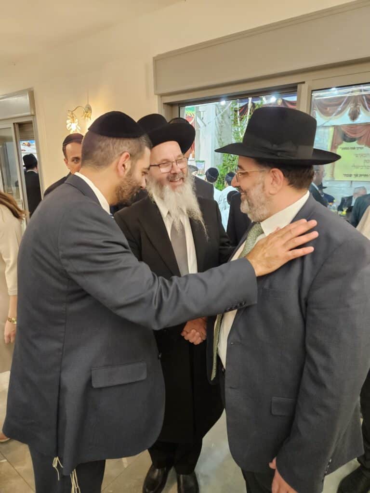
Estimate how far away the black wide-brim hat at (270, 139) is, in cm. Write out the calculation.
Edges: (215, 150), (340, 158)
Real size ≈ 36.1 cm
Size in the image = √((340 - 215)² + (158 - 150)²) = 125 px
Focal length ≈ 330 px
Depth = focal length × real size / size in the image = 330 × 36.1 / 125 = 95.3 cm
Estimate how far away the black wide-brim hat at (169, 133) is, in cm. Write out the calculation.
Edges: (137, 122), (195, 133)
Real size ≈ 24.2 cm
Size in the image = √((195 - 137)² + (133 - 122)²) = 59 px
Depth = focal length × real size / size in the image = 330 × 24.2 / 59 = 135.4 cm
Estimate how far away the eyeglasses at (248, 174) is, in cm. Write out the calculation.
Edges: (233, 181), (266, 169)
Real size ≈ 10.1 cm
Size in the image = √((266 - 233)² + (181 - 169)²) = 35 px
Depth = focal length × real size / size in the image = 330 × 10.1 / 35 = 95.2 cm
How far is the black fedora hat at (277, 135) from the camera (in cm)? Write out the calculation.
Edges: (215, 151), (340, 157)
Real size ≈ 36.2 cm
Size in the image = √((340 - 215)² + (157 - 151)²) = 125 px
Depth = focal length × real size / size in the image = 330 × 36.2 / 125 = 95.6 cm
